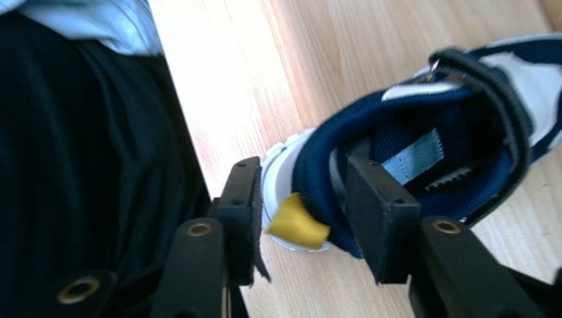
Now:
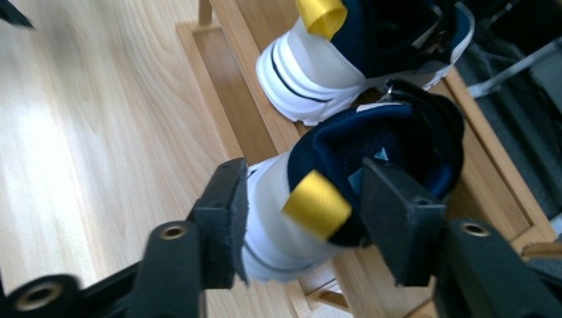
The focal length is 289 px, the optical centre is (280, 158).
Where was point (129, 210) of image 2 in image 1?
[346, 38]
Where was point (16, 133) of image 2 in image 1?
out of view
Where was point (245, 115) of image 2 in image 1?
out of view
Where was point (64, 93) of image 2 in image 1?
out of view
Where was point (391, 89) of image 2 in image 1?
moved
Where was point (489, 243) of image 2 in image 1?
on the gripper
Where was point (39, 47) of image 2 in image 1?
out of view
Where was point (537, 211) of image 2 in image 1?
out of view
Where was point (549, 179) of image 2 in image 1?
out of view
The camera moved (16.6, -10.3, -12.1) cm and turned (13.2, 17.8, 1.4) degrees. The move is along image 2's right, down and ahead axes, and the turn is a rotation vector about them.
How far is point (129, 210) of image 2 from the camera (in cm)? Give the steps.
Same point in image 1: (346, 38)
Lens distortion: small
Corrected for the turn = (346, 38) rotated by (-13.2, -17.8, -1.4) degrees = (251, 112)
Disparity in x = 251 - 129 = 122 px
Pixels from centre = 251 - 280 = -29 px
Depth = (focal length * move right - pixels from centre * move ahead) / disparity = (289 * 16.6 - (-29) * (-12.1)) / 122 = (4797.4 - 350.9) / 122 = 4446.5 / 122 = 36.4 cm
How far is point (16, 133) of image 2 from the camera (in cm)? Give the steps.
Same point in image 1: out of view, so can't triangulate
Estimated depth ~ 35.2 cm
